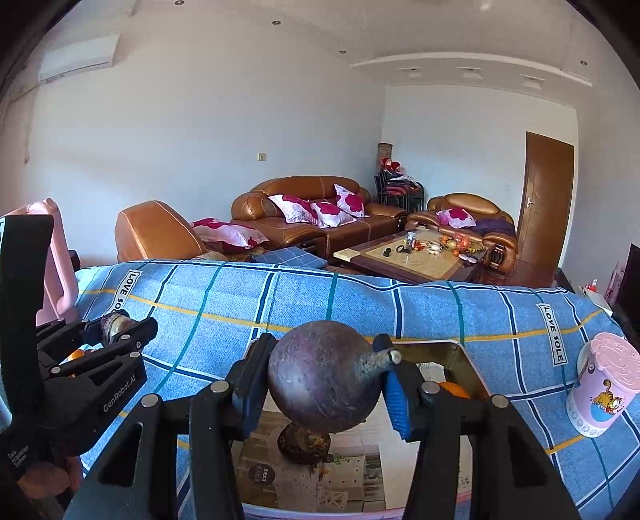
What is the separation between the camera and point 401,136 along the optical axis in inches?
147.46

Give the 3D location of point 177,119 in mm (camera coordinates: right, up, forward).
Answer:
(-1339, 1440, 1630)

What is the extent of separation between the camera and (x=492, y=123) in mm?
2657

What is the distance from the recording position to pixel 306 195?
2684 mm

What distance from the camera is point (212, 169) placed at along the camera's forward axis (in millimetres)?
2094

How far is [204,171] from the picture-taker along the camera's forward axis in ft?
6.700

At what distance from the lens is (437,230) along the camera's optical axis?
110.64 inches

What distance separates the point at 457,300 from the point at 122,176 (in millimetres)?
2378

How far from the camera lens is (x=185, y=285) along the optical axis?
0.983ft

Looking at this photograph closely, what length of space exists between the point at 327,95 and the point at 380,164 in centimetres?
157.8

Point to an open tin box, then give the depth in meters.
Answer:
(456,352), 0.209 meters

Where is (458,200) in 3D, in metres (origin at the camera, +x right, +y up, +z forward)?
(2.044, 1.129, 3.180)

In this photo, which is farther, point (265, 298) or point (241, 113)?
point (241, 113)

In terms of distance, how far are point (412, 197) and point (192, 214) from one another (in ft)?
10.188

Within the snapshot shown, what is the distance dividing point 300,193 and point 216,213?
3.106ft

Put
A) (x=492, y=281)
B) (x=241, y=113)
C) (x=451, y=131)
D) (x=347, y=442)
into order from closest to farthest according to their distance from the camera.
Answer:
1. (x=347, y=442)
2. (x=241, y=113)
3. (x=492, y=281)
4. (x=451, y=131)

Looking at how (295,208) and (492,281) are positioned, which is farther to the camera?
(492,281)

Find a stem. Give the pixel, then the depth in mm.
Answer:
(379, 361), 90 mm

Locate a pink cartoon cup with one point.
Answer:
(604, 388)

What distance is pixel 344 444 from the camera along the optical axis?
0.162 meters
